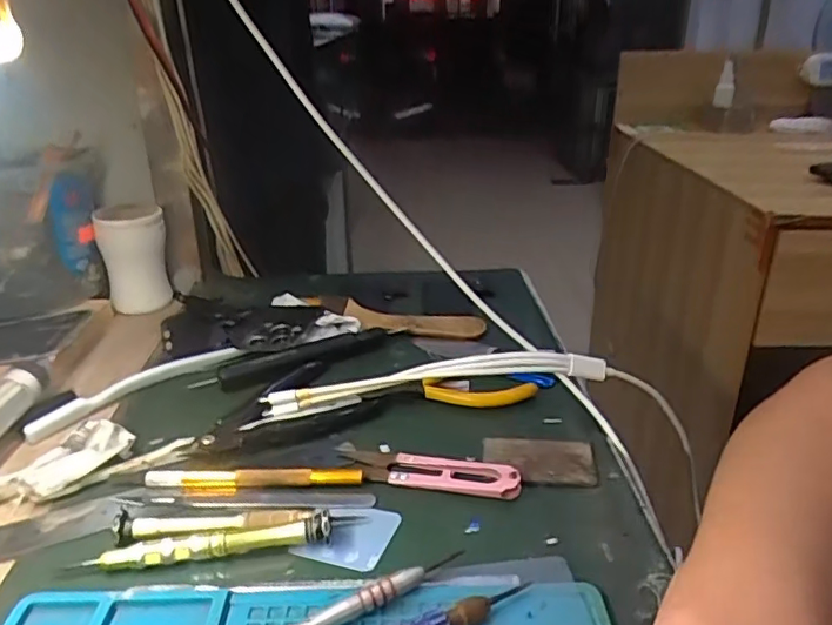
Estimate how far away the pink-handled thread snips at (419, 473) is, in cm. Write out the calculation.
Opposite edges: (339, 453), (521, 476)
Real size across the view ~ 9.9 cm
Size in pixels = sqrt((521 - 339)**2 + (476 - 453)**2) = 183 px
Focal length ~ 660 px
Depth = focal length * real size / size in pixels = 660 * 9.9 / 183 = 35.7 cm
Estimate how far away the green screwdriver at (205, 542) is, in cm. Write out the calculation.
Opposite edges: (77, 566), (332, 522)
Real size across the view ~ 11.9 cm
Size in pixels = sqrt((332 - 77)**2 + (566 - 522)**2) = 259 px
Depth = focal length * real size / size in pixels = 660 * 11.9 / 259 = 30.3 cm
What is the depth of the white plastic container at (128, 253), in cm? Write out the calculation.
Opposite edges: (125, 204), (143, 314)
Real size across the view ~ 9.5 cm
Size in pixels = sqrt((143 - 125)**2 + (314 - 204)**2) = 111 px
Depth = focal length * real size / size in pixels = 660 * 9.5 / 111 = 56.5 cm
